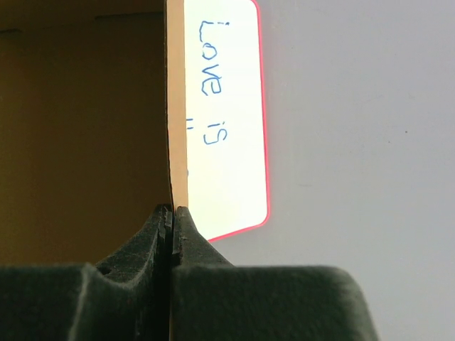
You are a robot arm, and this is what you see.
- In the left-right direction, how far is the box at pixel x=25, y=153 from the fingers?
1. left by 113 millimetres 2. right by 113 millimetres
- 1.
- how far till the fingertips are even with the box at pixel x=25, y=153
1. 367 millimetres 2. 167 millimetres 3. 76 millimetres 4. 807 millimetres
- 3.
